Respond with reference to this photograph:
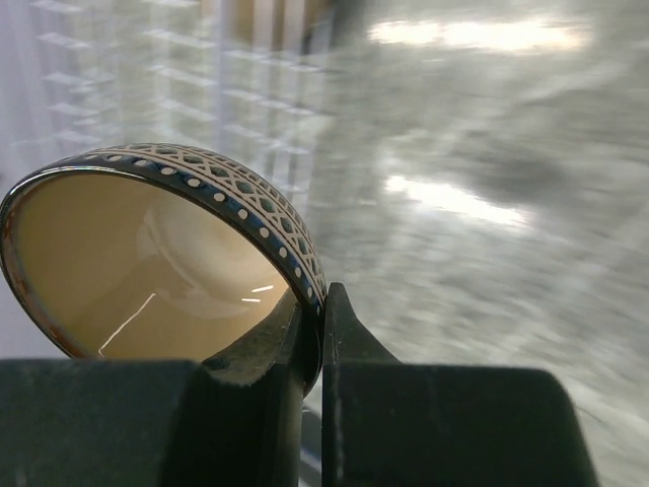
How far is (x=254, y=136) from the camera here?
0.362 metres

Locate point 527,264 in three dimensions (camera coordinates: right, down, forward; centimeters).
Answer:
(11.9, 1.4, 24.1)

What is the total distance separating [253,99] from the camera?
34.8 centimetres

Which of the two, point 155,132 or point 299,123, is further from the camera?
point 155,132

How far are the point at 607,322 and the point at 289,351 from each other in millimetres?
216

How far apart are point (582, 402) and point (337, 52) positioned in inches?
11.03

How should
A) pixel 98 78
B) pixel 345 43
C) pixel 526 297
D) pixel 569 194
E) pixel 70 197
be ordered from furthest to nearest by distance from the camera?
pixel 98 78 > pixel 345 43 > pixel 526 297 > pixel 569 194 > pixel 70 197

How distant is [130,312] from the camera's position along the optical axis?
17.1cm

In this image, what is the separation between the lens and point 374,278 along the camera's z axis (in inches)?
12.67

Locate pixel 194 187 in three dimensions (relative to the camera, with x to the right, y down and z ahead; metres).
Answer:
(-0.036, -0.014, 0.105)

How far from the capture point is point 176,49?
394 mm

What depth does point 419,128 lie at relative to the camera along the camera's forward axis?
0.848ft

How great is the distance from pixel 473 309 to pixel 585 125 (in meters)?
0.133

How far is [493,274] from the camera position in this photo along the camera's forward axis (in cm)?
25.7

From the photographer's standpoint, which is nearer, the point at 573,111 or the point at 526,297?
the point at 573,111

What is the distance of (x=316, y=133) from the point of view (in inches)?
12.33

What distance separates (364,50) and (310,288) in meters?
0.207

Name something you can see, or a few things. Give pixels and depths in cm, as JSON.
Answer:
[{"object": "tan-brown bowl", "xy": [151, 265], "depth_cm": 17.2}]
